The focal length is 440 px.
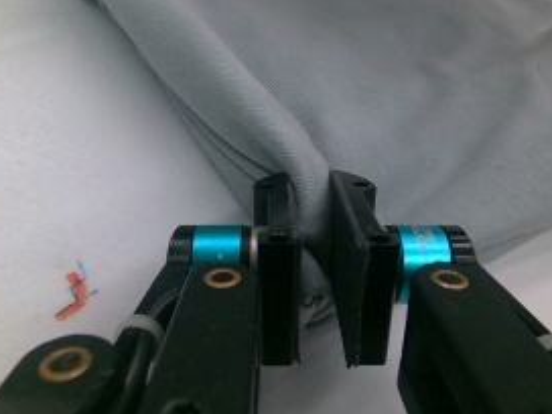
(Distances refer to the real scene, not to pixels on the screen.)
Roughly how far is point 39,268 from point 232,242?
0.054 m

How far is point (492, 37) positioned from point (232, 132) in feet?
0.385

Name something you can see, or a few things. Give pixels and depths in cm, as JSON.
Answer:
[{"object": "grey cloth", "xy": [451, 94], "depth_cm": 13.6}]

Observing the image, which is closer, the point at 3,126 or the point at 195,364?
the point at 195,364

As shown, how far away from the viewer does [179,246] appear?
0.080 m

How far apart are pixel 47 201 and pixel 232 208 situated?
48 mm

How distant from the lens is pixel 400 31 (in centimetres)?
15.4

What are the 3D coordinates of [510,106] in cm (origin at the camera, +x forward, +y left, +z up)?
(13.4, -7.2, 3.1)

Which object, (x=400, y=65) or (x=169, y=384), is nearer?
(x=169, y=384)

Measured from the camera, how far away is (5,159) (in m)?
0.116

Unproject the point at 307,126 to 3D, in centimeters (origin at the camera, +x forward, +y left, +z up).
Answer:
(11.5, -0.8, 2.1)

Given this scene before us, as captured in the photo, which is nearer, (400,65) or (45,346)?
(45,346)

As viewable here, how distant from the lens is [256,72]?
12.3cm

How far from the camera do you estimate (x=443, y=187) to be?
4.39 inches

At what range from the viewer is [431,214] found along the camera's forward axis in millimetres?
106

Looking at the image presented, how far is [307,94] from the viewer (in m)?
0.123

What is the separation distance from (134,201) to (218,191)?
23 millimetres

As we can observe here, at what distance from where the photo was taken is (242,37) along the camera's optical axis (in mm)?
130
